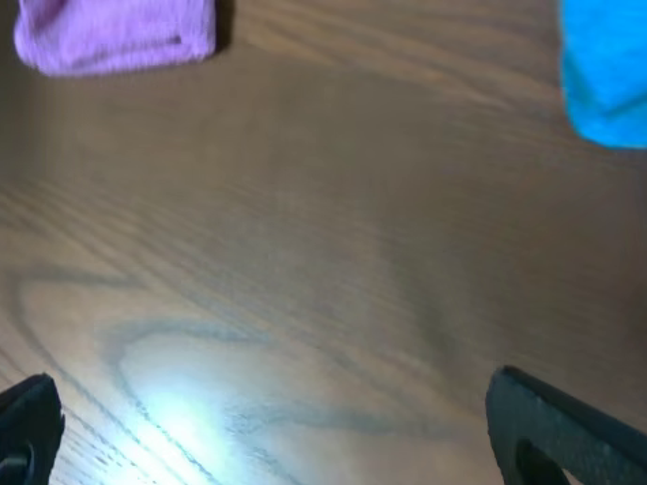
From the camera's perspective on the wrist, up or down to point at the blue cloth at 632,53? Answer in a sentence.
In the wrist camera frame, the gripper points at the blue cloth by going up.
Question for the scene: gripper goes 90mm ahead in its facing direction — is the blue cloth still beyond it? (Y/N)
Y
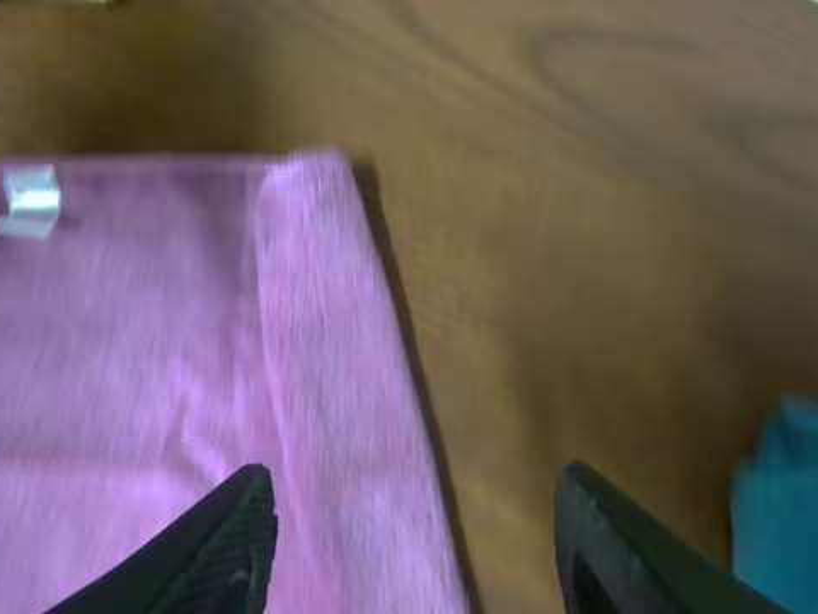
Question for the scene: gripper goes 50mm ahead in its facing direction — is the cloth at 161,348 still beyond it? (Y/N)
Y
